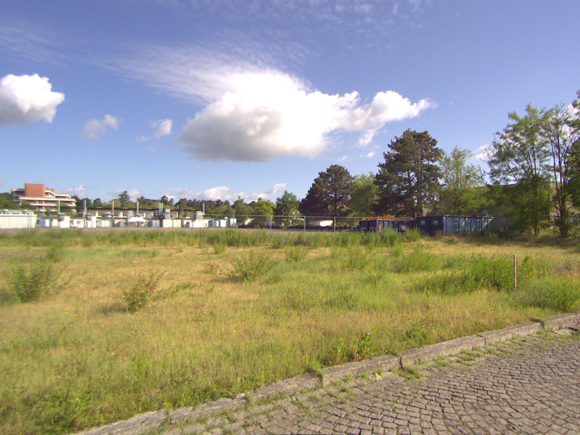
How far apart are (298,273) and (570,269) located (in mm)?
6991

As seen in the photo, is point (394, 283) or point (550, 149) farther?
point (550, 149)

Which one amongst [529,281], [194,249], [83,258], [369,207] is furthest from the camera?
[369,207]

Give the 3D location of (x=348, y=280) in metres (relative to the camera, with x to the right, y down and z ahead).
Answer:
(1.30, 1.33, 7.76)

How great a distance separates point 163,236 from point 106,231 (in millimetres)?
6003

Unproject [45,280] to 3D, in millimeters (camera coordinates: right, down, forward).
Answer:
(-4757, 1183, 7164)

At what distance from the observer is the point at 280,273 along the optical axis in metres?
9.05

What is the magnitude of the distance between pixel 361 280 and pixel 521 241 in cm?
1825

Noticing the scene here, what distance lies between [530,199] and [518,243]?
723cm

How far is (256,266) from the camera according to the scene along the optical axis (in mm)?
8893

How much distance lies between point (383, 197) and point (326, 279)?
58374 millimetres

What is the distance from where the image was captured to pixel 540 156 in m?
26.8

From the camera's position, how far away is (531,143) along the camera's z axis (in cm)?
2860

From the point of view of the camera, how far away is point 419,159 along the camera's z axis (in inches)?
2702

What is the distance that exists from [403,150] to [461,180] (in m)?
14.2

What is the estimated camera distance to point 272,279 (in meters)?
8.78

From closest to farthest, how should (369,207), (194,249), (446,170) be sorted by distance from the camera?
(194,249), (446,170), (369,207)

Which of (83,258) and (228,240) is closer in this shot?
(83,258)

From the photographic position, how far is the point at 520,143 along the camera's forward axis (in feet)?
89.5

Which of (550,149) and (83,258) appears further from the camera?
(550,149)

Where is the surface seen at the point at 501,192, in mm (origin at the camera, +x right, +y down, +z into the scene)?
(16366, -1873, 26899)

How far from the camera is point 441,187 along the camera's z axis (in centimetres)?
5910

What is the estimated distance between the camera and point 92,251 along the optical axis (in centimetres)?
1493
